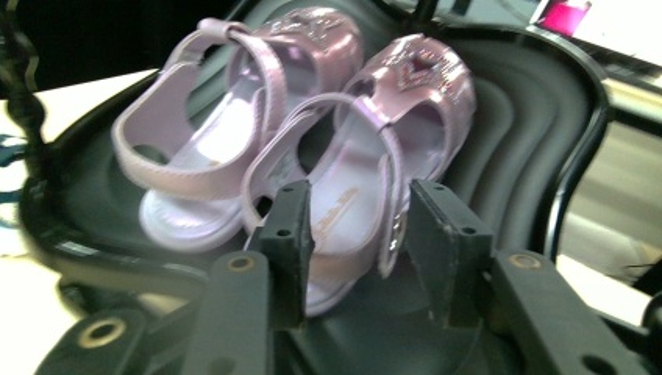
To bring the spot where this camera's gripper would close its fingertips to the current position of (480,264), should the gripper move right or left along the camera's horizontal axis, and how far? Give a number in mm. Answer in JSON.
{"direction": "right", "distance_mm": 24}

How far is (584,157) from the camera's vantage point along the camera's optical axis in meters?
0.196

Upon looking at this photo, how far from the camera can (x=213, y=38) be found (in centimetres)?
14.7

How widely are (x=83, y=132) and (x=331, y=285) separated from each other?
177 millimetres

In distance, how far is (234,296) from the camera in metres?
0.060

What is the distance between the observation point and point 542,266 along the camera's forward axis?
0.067 meters

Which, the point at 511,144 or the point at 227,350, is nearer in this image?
the point at 227,350

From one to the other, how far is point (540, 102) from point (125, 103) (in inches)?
10.74

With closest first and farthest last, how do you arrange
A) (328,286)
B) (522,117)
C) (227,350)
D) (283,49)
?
(227,350)
(328,286)
(283,49)
(522,117)

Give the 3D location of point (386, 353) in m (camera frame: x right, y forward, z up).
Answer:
(0.025, 0.149, -0.074)

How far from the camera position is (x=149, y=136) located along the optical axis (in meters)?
0.155

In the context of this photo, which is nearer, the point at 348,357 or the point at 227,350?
the point at 227,350

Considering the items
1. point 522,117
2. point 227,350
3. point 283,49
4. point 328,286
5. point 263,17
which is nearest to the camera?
point 227,350

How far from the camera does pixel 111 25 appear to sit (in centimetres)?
104.1

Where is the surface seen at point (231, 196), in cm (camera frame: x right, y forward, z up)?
(-4.0, 13.8, -0.4)

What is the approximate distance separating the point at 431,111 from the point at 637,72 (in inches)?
54.68

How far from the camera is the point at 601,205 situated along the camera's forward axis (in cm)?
149.4

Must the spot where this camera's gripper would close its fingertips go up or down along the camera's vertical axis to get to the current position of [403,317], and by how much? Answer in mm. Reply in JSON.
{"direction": "down", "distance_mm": 55}

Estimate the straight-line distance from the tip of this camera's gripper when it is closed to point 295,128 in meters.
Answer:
0.056

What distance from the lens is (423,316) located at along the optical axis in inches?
6.23

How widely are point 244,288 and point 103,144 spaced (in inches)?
7.58

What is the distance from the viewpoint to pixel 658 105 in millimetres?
843

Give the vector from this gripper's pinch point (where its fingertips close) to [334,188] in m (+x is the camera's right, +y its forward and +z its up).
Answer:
(-0.007, 0.063, 0.006)

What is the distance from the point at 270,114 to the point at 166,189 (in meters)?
0.050

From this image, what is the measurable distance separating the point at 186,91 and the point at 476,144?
173mm

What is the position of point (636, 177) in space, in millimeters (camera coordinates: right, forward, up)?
(1264, 1392, 40)
